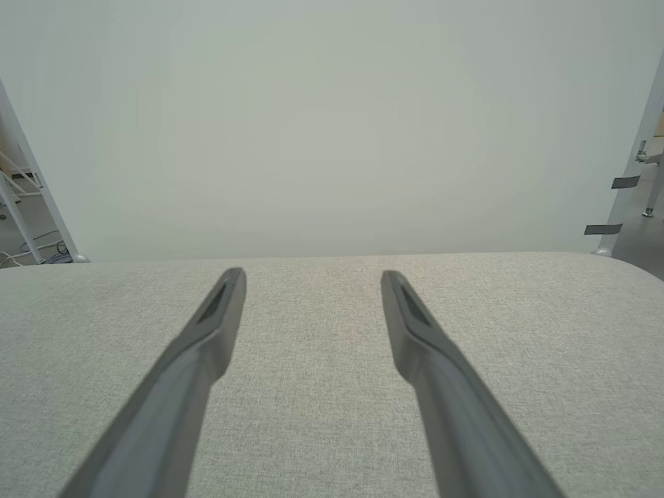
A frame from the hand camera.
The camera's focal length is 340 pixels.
quick q: the spot at (631, 332) farther from cam than the spot at (20, 164)? Answer yes or no.
no
How far into the scene is the spot at (448, 465), counting from the camera? Roughly is fine.
6 centimeters
Is the spot at (298, 429) in front of the spot at (606, 375), as seen from the camera? Answer yes or no.
yes
What depth does the camera see the spot at (365, 140) at? Roughly is fine.
62 centimeters
Depth to the spot at (436, 186), please. Roughly is fine.
66 centimeters
